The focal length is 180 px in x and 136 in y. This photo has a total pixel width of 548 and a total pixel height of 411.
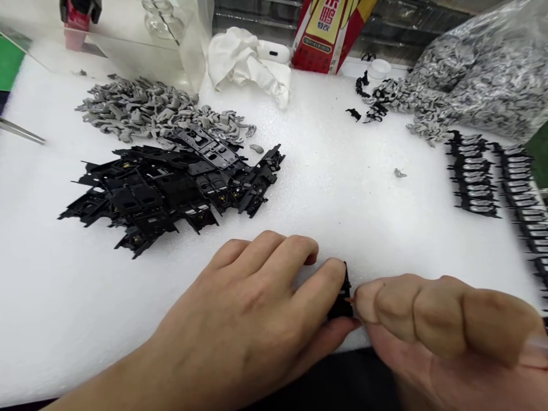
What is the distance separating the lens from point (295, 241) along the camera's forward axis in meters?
0.123

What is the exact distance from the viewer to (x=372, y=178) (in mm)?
194

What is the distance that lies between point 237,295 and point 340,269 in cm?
7.2

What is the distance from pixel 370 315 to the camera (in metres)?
0.121

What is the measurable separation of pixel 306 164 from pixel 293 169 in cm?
1.6

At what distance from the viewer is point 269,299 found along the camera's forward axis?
10.2 centimetres

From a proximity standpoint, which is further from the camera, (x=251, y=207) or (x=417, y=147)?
(x=417, y=147)

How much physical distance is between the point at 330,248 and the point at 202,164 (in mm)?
150

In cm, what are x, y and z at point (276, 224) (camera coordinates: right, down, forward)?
(0.3, 2.4, 17.0)

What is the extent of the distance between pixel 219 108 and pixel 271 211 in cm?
15.2

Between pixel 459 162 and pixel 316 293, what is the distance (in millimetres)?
264

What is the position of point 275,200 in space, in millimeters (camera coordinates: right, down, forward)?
(2, -6, 176)

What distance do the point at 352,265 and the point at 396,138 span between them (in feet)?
0.662

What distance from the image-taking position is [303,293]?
10.8 centimetres

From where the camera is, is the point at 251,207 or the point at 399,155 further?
the point at 399,155

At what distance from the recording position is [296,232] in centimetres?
17.0

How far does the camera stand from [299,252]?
0.117 meters

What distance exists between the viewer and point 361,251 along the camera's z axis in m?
0.173

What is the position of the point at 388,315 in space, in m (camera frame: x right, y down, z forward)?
(0.071, 0.091, 0.108)

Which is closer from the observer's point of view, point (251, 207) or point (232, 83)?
point (251, 207)

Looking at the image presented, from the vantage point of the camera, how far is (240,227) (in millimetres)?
166
